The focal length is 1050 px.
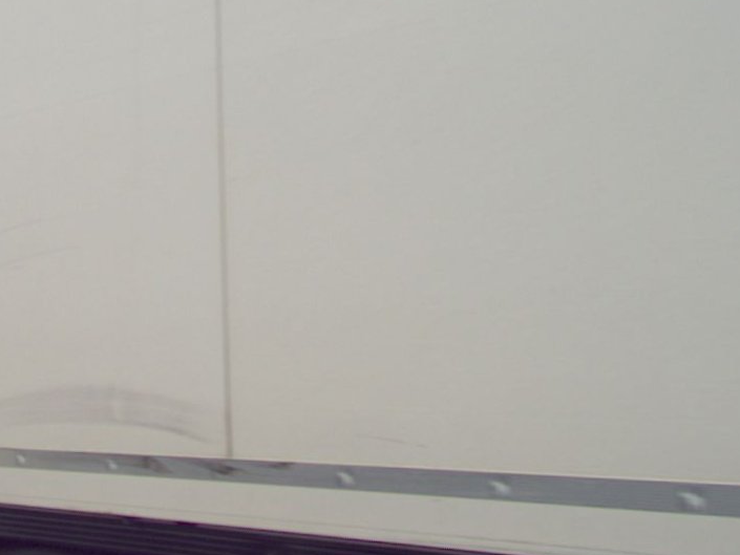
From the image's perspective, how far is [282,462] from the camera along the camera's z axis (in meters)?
2.28

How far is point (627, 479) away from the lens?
1942mm

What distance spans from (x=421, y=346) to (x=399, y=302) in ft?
0.33

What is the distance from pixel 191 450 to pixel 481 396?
68 centimetres

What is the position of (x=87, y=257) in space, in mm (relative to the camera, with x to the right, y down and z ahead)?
(-684, -53, 2525)

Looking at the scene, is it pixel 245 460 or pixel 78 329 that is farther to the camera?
pixel 78 329

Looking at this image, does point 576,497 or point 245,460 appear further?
point 245,460

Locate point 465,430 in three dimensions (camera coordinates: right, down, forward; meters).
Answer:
(0.18, 0.29, 2.12)

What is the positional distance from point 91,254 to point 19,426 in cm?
49

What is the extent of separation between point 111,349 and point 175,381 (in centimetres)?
22

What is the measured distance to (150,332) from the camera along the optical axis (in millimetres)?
2445

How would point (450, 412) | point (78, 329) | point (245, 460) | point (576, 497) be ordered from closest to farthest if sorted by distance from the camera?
point (576, 497) → point (450, 412) → point (245, 460) → point (78, 329)

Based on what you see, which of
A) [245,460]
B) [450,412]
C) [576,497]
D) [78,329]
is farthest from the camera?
[78,329]

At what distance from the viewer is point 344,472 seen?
2123 mm

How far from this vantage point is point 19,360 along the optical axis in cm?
267

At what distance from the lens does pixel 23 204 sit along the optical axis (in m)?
2.59

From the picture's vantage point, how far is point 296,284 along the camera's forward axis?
7.52 feet

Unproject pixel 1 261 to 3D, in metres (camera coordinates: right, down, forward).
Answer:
(-0.97, -0.05, 2.69)

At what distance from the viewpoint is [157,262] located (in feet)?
7.99

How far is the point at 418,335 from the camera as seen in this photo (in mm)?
2154

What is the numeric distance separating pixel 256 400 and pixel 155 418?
0.30 m

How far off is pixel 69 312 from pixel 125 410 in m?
0.29
